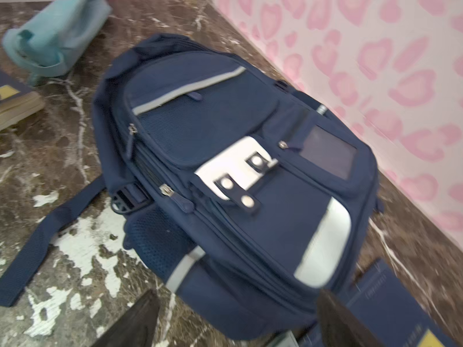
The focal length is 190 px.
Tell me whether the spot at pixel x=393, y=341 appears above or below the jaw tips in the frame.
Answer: Below
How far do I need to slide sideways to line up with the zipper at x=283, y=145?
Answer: Right: 74 mm
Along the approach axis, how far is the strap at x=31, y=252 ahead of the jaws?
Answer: 88 mm
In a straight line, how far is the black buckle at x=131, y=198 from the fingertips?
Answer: 168 mm
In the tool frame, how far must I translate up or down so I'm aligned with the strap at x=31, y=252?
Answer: Down: 72 mm
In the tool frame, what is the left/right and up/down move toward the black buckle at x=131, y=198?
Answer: Left: 114 mm; down: 31 mm
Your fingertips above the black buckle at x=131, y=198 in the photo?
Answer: No
